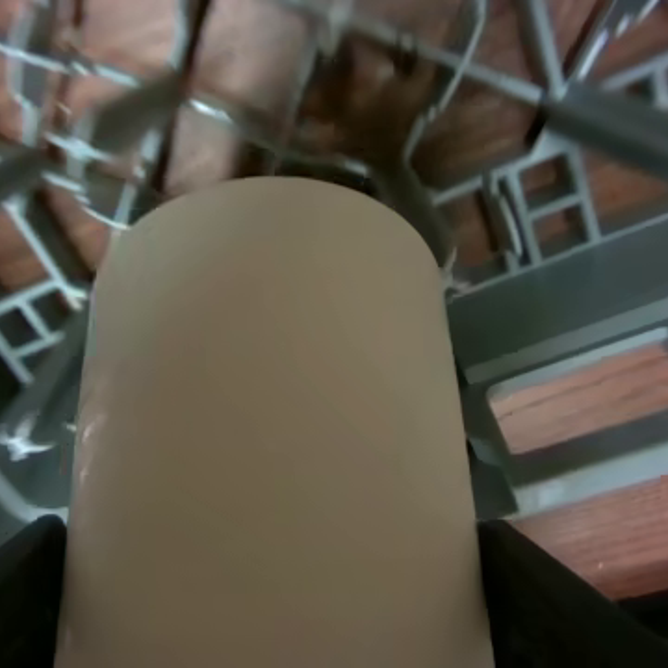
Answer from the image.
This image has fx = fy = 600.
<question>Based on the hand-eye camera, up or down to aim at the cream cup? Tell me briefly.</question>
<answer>Looks like up.</answer>
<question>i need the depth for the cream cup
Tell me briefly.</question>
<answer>I'd say 7.8 cm.</answer>
